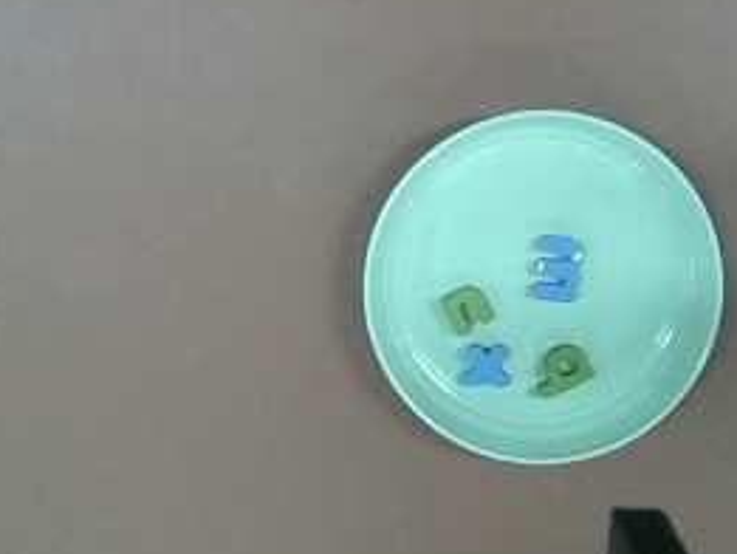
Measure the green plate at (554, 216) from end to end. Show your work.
Physical span ~ 19.9 cm
Edge pixels: (365, 286), (721, 286)
Apparent span = 721 - 365 = 356 px
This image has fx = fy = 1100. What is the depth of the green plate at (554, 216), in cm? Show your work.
Distance from the camera = focal length * physical span / apparent span = 1100 * 19.9 / 356 = 61.5 cm
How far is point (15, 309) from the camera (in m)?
0.64
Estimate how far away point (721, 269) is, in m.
0.64
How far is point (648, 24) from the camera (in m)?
0.62
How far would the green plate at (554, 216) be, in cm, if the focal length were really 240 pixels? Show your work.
Distance from the camera = focal length * physical span / apparent span = 240 * 19.9 / 356 = 13.4 cm
